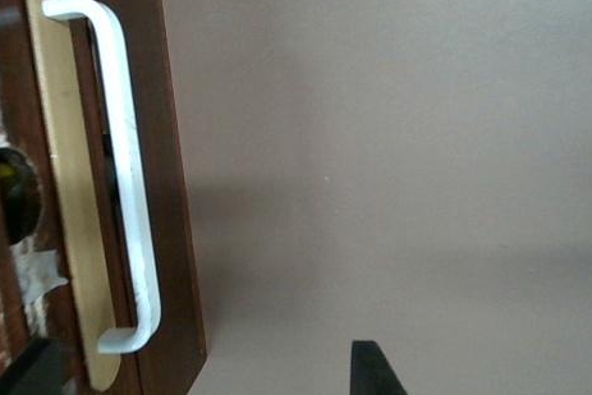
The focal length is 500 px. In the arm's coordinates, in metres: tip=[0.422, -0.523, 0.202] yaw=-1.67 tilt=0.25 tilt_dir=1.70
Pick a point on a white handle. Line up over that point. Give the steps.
White handle: at (67, 8)
Spot straight below the gripper: (292, 223)
Error right in the image ≈ -0.078 m
Error up in the image ≈ 0.130 m
Image right, in the arm's axes = (cos(yaw), sin(yaw)) = (cos(-1.67), sin(-1.67)) = (-0.099, -0.995)
Image up, in the arm's axes = (-sin(yaw), cos(yaw)) = (0.995, -0.099)
Move = error right · image right + error up · image up = -0.078 · (-0.099, -0.995) + 0.130 · (0.995, -0.099) = (0.137, 0.065) m
Goal = tip + move = (0.422, -0.523) + (0.137, 0.065) = (0.559, -0.458) m
Length of the move = √(0.137² + 0.065²) = 0.152 m
Lined up already (within 0.02 m)? 0.152 ≥ 0.02, so no
